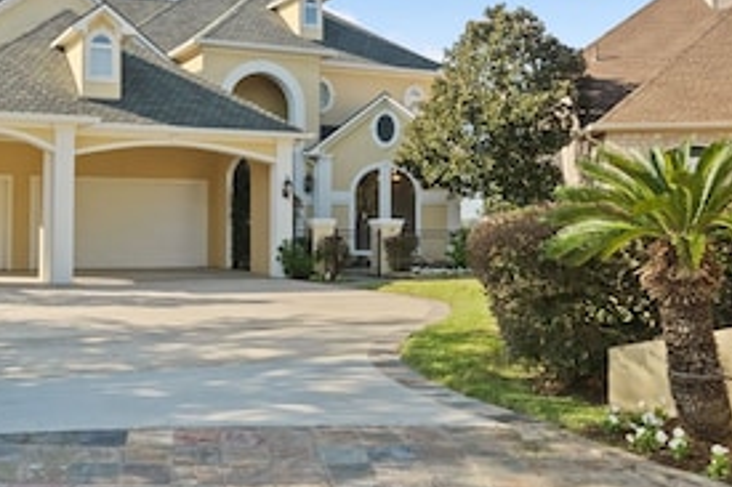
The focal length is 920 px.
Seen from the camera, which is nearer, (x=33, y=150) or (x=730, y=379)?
(x=730, y=379)

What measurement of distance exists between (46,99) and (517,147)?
11.2 metres

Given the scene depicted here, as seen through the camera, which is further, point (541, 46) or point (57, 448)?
point (541, 46)

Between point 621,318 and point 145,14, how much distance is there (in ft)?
75.1

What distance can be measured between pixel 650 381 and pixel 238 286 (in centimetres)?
1294

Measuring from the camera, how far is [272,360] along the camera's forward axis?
10.2 metres

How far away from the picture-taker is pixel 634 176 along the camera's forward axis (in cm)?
686

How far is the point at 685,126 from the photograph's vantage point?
73.5ft

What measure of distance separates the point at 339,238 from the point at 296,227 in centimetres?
111

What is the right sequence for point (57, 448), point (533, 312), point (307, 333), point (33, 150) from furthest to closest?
point (33, 150) > point (307, 333) > point (533, 312) > point (57, 448)

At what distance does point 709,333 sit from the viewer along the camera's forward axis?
690cm

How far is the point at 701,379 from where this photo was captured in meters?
6.91

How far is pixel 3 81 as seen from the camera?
748 inches

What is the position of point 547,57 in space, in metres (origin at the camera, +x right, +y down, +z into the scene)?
(4.39, -4.66, 23.26)

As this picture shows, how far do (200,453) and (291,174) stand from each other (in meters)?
15.7

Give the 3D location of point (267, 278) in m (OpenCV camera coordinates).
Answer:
(-2.40, 0.81, 21.88)

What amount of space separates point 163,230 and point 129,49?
16.6 ft

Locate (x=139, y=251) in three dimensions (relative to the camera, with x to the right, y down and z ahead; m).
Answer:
(-6.11, 0.21, 24.11)

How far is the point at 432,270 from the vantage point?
79.8ft

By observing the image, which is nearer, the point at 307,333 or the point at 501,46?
the point at 307,333

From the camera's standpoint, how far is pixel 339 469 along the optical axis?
6243mm

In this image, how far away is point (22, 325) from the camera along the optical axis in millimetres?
12233

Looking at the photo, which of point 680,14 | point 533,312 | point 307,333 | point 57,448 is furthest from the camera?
point 680,14
